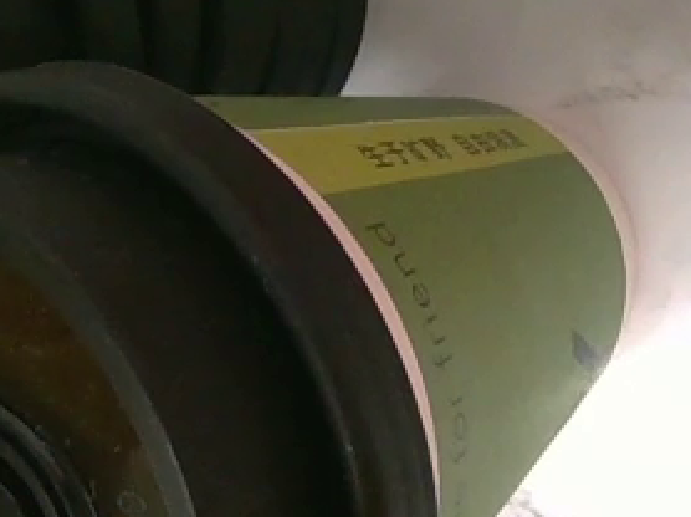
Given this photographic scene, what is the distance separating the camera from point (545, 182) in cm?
15.2

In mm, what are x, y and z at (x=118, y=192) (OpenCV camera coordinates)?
(-22, -6, 93)

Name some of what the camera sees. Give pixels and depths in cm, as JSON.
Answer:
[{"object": "green-sided paper cup", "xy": [498, 279], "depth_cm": 12.2}, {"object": "black lid", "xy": [115, 391], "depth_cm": 8.4}]

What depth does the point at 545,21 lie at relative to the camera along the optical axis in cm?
18.2

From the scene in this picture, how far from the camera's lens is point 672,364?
0.18 meters

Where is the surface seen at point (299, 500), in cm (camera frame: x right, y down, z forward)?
(-0.4, 2.2, 8.9)

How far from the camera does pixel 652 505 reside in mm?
192

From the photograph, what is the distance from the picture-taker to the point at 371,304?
0.09 m

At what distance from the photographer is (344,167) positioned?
11.0cm

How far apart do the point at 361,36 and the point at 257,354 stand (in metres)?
0.13

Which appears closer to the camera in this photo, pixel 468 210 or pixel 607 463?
pixel 468 210

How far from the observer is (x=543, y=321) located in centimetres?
13.2

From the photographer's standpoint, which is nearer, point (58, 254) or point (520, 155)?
point (58, 254)

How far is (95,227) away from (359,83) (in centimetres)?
12.7

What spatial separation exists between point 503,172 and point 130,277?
71 millimetres

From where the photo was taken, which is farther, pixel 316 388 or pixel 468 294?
pixel 468 294

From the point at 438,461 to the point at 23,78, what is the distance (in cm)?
5.9

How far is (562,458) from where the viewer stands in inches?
7.89
